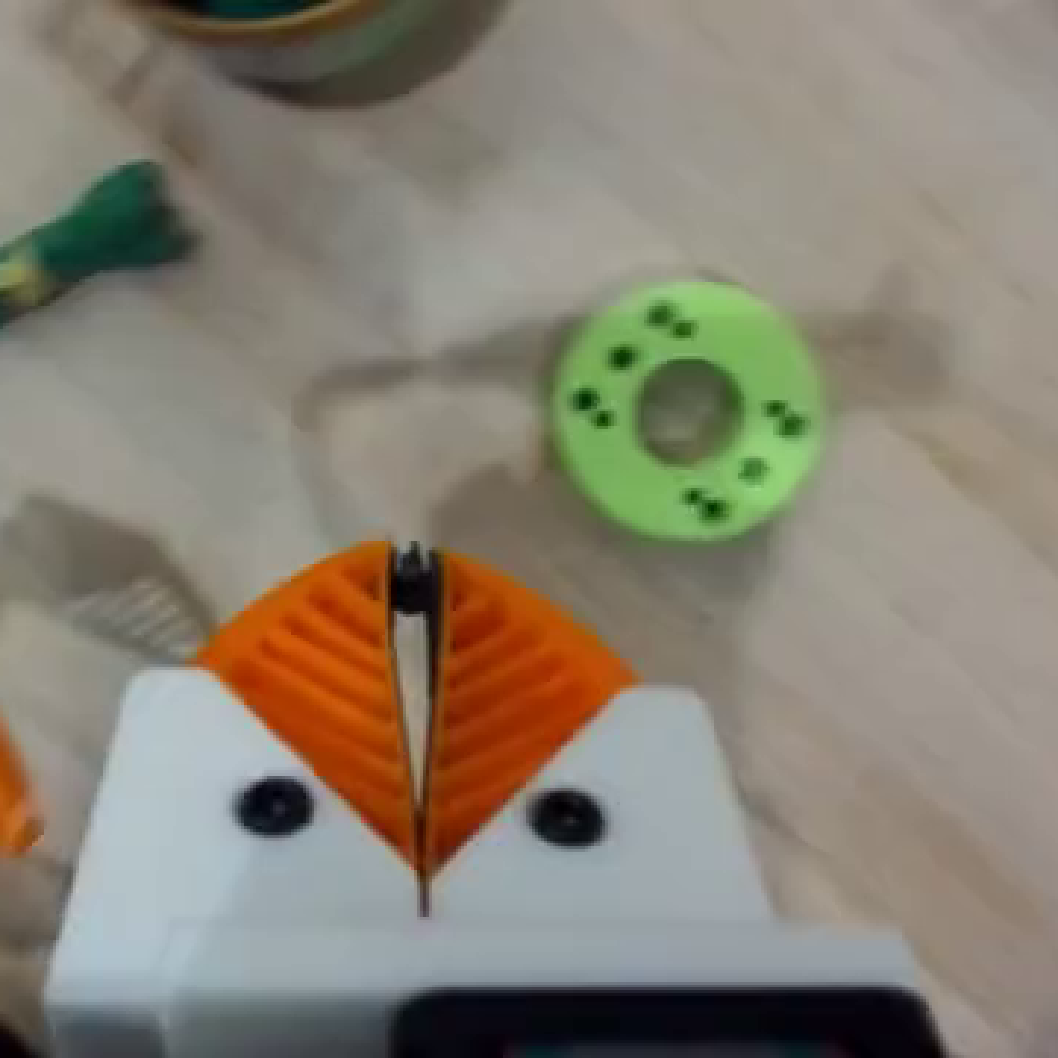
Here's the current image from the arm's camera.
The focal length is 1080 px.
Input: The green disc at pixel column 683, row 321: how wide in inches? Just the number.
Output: 3.5
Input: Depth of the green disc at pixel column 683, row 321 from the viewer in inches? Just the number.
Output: 14.0
